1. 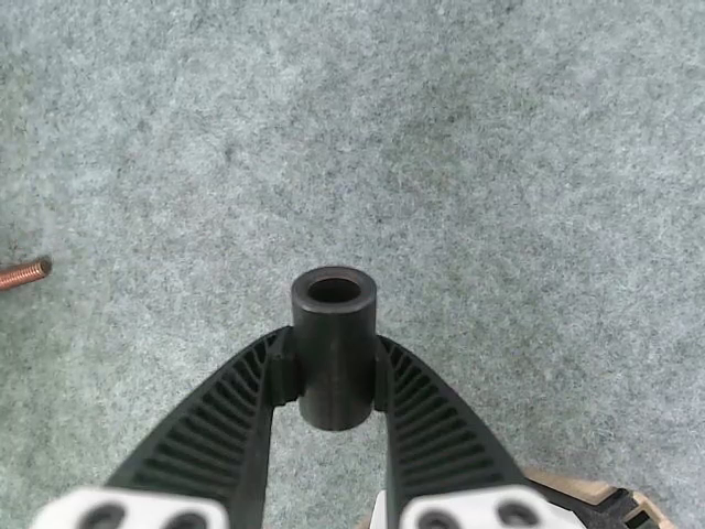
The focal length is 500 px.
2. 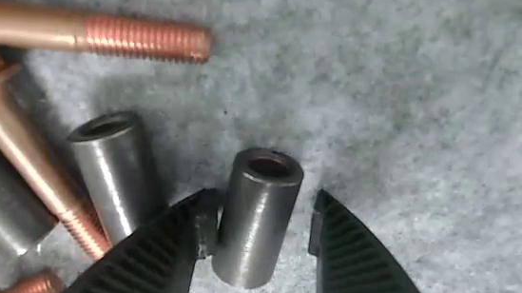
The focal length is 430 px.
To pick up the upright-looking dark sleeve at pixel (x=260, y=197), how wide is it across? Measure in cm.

Approx. 1.7 cm

